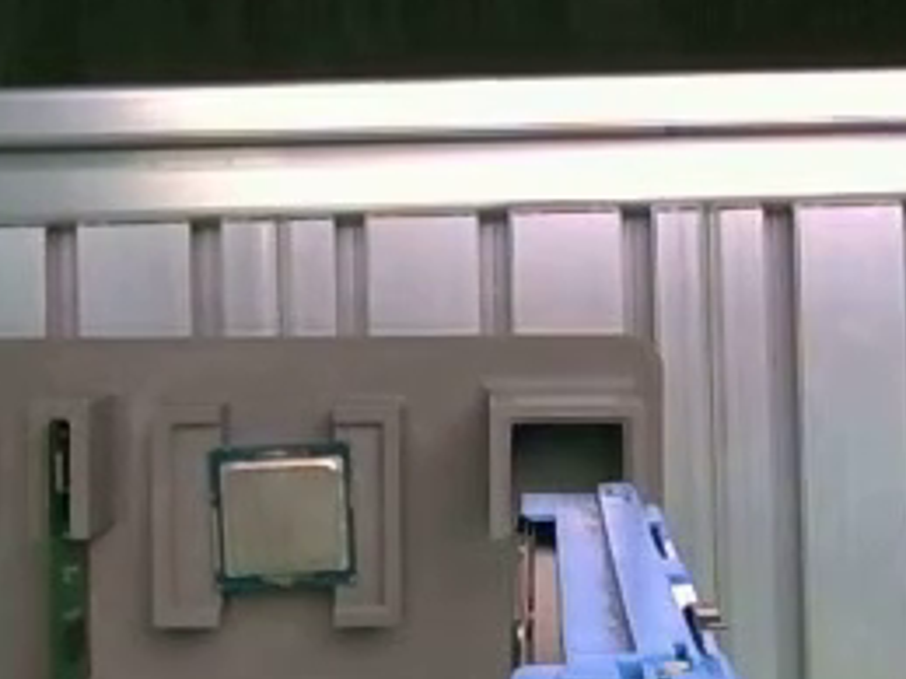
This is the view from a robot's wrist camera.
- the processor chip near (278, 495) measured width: 35 mm
